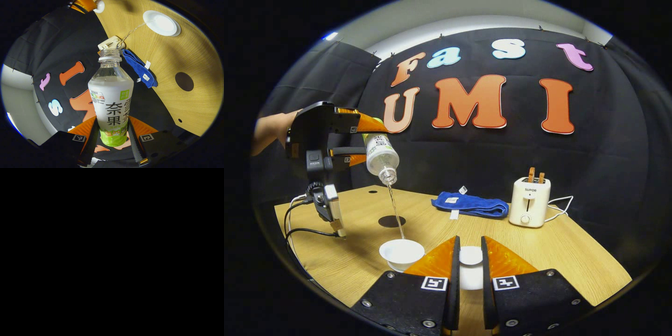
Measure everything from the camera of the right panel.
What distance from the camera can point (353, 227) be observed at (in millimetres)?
373

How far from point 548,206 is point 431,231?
19.60 inches

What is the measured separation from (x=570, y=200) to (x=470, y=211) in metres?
0.436

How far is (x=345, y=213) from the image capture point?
47.2 centimetres

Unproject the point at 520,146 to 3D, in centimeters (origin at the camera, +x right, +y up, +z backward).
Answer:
(29.7, 10.4, -55.4)

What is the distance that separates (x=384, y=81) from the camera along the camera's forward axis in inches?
35.91

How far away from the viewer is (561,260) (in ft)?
0.614

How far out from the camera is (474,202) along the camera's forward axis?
0.587 m

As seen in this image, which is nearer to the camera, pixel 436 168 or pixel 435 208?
pixel 435 208

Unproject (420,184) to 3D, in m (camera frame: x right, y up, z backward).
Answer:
(-0.152, -0.103, -0.812)

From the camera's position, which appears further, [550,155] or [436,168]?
[436,168]

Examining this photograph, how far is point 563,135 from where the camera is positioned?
1.487 ft

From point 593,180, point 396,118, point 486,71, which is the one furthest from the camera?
point 396,118

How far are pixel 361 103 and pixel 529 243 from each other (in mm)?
1468

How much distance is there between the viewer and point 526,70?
0.481m

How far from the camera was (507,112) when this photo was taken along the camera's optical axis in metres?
0.555

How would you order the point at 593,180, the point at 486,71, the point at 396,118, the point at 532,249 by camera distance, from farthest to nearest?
1. the point at 396,118
2. the point at 486,71
3. the point at 593,180
4. the point at 532,249

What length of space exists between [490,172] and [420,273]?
59.8cm

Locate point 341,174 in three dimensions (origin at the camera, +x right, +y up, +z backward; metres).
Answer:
(-0.797, -0.044, -0.897)

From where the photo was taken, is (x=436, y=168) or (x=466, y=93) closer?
(x=466, y=93)

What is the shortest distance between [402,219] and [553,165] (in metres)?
0.628

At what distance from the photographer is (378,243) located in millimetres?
309

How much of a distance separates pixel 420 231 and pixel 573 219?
25.17 inches
